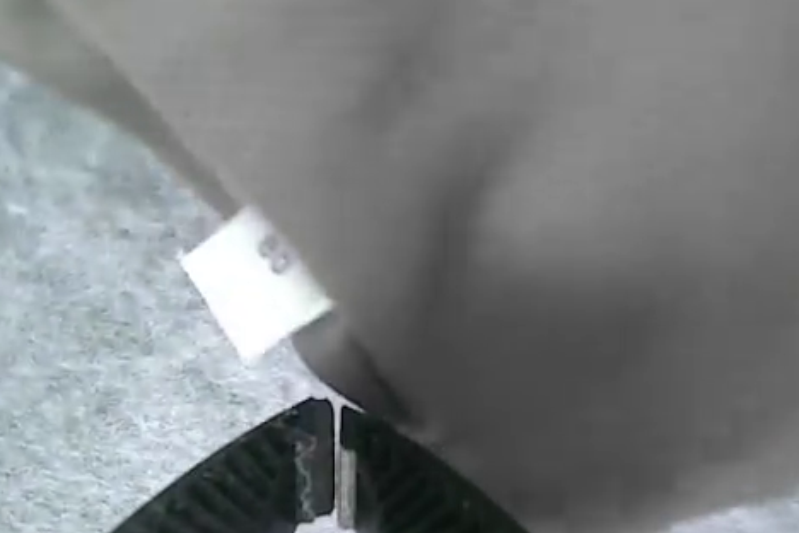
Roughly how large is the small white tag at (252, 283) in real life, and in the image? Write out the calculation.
Physical span ≈ 2.4 cm
Edges: (215, 234), (290, 334)
Span in the image = √((290 − 215)² + (334 − 234)²) = 125 px
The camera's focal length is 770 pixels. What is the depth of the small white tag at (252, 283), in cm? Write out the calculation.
Distance = focal length × physical span / span in the image = 770 × 2.4 / 125 = 14.8 cm
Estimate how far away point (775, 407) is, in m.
0.15
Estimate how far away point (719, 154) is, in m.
0.12
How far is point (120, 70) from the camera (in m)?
0.12
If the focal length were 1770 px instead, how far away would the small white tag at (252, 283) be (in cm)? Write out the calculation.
Distance = focal length × physical span / span in the image = 1770 × 2.4 / 125 = 34.0 cm
